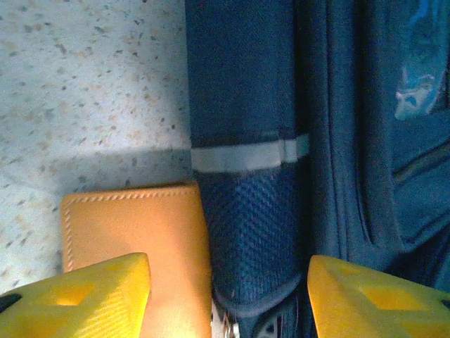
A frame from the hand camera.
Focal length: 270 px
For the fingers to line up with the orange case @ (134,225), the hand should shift 4.5 centimeters left.
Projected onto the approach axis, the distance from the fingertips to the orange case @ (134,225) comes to 3.4 centimeters.
